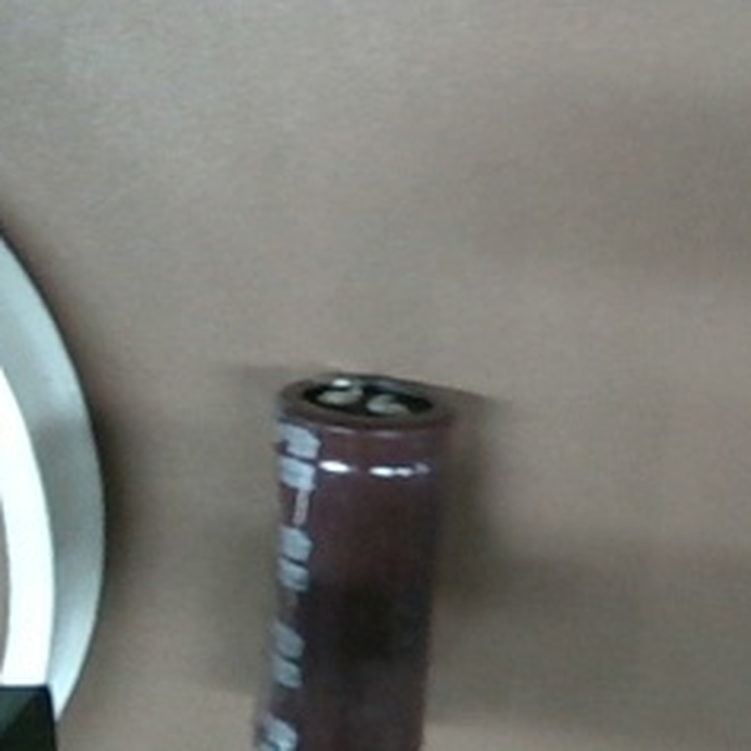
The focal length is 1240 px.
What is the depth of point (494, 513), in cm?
21.7
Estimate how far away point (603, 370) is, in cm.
21.0
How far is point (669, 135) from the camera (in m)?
0.203
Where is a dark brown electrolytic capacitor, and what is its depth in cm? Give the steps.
Location: (364, 443)
Opposite edges: (278, 575), (431, 586)
Size in pixels = sqrt((431 - 278)^2 + (586 - 575)^2) = 153 px
Actual size ≈ 2.4 cm
Distance from the camera = focal length * actual size / size in pixels = 1240 * 2.4 / 153 = 19.5 cm
